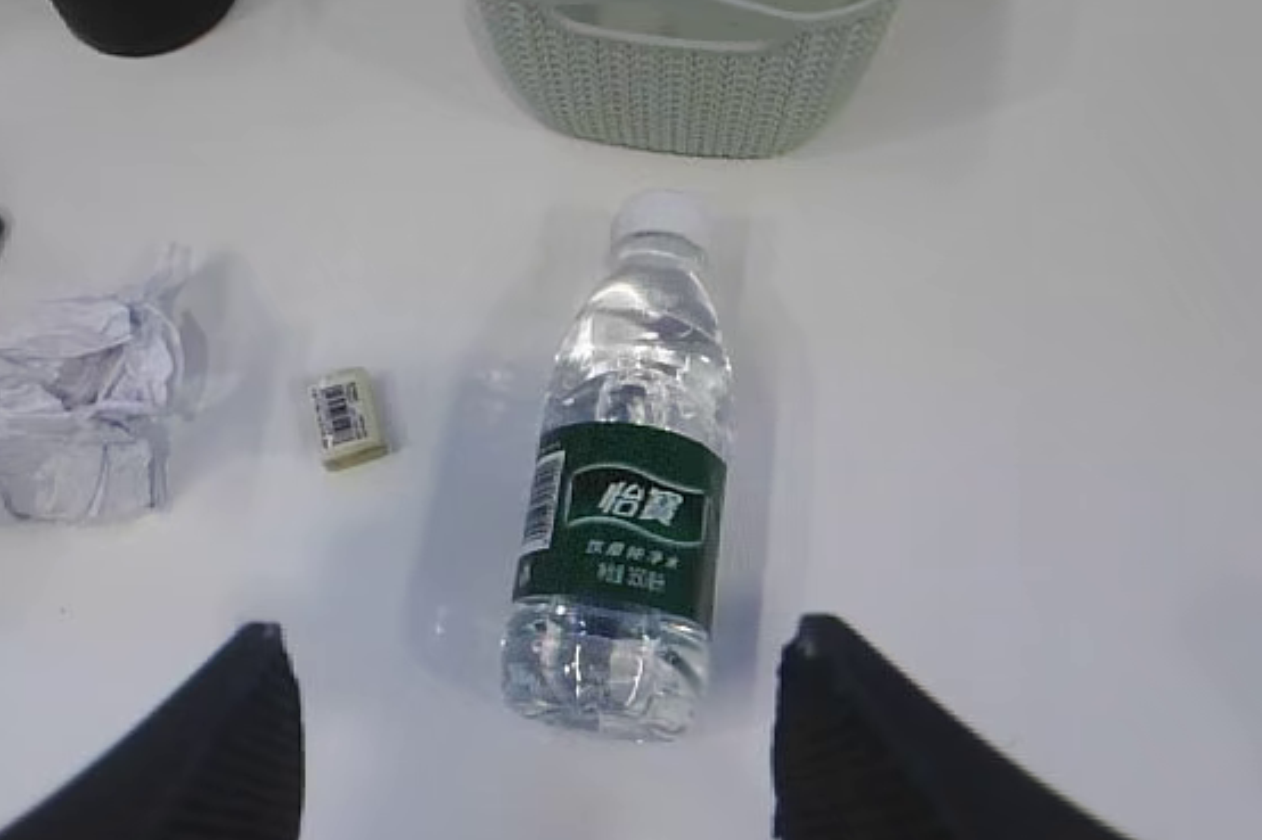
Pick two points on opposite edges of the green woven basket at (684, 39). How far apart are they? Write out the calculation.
Physical span ≈ 13.4 cm
Opposite edges: (488, 36), (882, 36)
Apparent span = 882 - 488 = 394 px
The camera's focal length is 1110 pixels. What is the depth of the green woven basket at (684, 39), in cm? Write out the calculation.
Depth = focal length * physical span / apparent span = 1110 * 13.4 / 394 = 37.8 cm
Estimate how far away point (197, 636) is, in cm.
37.3
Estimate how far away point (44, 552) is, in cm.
39.0
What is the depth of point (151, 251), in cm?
43.6
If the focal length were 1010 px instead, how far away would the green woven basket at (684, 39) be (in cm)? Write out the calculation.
Depth = focal length * physical span / apparent span = 1010 * 13.4 / 394 = 34.4 cm
